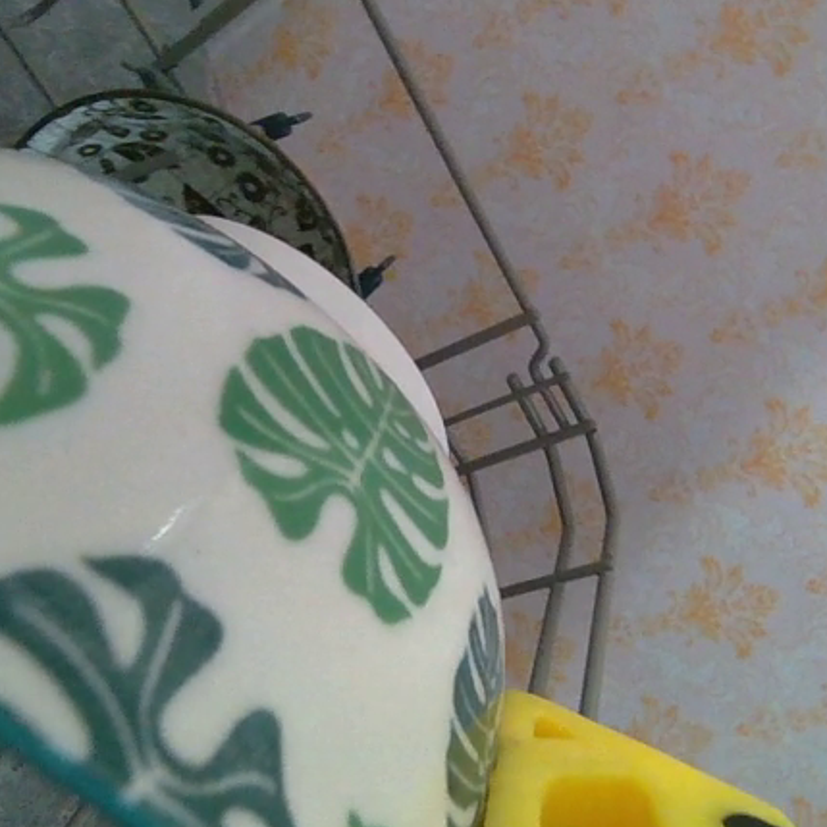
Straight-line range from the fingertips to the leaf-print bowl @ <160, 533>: six centimetres.
